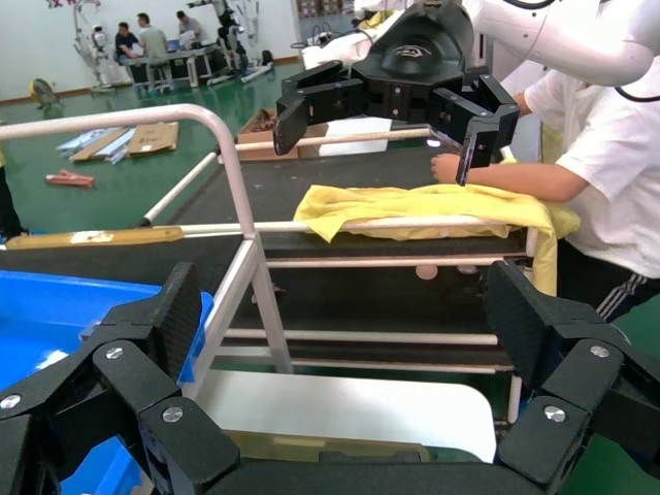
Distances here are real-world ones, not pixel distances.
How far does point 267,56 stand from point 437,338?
6229mm

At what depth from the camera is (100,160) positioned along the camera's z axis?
15.597ft

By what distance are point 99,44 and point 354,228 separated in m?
6.63

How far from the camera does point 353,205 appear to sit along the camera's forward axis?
1208mm

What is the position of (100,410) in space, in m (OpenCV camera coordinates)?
(-0.052, 0.037, 0.099)

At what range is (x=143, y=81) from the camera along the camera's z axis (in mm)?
6524

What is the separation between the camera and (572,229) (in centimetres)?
114.3

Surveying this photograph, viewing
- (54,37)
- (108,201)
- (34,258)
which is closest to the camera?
(34,258)

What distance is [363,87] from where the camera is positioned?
316 mm

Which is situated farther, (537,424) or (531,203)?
(531,203)

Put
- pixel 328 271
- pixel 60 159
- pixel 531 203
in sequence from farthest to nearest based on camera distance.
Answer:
pixel 60 159 > pixel 328 271 > pixel 531 203

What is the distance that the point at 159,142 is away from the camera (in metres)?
5.02

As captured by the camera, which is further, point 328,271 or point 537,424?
point 328,271

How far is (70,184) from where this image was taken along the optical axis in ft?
13.94

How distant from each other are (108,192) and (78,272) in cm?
368.1

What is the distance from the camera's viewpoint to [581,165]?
3.380 ft

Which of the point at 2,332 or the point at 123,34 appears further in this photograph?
the point at 123,34

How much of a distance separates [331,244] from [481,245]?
1.218 ft

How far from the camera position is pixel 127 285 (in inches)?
22.23

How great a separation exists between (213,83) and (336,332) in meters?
6.21

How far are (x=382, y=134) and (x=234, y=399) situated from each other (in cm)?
118.6

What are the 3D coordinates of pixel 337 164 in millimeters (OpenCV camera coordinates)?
(27, -300, 1634)

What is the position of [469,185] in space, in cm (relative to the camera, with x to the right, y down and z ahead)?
(36.8, -16.4, 119.7)
